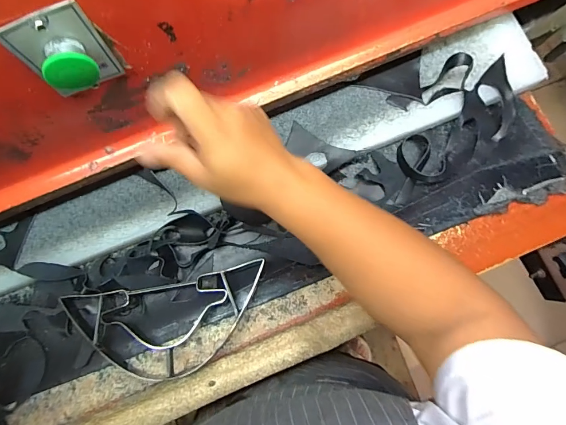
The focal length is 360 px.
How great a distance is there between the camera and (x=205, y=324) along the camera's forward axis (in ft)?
1.568

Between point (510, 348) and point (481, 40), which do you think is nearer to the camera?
point (510, 348)

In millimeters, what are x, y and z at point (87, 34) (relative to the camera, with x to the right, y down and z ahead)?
(-152, -137, 268)

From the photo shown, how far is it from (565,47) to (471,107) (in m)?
0.425

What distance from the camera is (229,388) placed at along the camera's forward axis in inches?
16.96

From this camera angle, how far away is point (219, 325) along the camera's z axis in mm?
479

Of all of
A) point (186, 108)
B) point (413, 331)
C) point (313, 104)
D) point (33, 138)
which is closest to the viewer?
point (186, 108)

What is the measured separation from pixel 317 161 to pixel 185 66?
22.3cm

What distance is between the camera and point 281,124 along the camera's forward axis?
51.4 centimetres

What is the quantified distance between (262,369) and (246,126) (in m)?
0.305

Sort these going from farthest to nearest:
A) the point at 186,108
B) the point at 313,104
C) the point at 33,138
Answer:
1. the point at 313,104
2. the point at 33,138
3. the point at 186,108

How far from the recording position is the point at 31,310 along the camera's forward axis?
0.472 meters

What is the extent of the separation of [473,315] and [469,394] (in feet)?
0.207

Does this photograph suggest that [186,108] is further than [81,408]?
No

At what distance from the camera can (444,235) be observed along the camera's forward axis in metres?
0.516

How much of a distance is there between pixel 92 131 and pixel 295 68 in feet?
0.862

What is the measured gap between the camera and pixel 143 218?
480 millimetres

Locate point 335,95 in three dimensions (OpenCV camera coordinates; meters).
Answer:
(0.075, -0.170, 0.525)

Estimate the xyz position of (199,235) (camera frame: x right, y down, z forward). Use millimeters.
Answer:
(-118, 32, 499)

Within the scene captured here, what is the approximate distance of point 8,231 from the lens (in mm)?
459

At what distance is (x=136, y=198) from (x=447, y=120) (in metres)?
0.460

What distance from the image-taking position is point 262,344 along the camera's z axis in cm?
45.5

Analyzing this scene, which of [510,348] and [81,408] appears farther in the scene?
[81,408]
